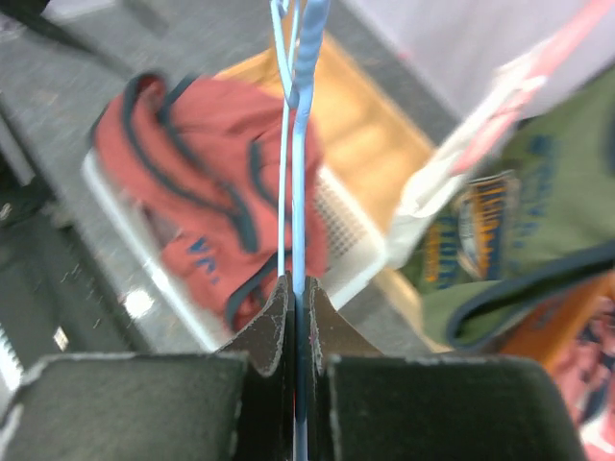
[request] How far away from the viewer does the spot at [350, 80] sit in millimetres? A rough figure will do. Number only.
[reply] 704
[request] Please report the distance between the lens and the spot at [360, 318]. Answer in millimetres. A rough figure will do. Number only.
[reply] 570
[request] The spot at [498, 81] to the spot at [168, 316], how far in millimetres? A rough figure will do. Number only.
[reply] 531
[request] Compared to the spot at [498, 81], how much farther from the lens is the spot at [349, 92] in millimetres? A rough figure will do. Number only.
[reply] 249
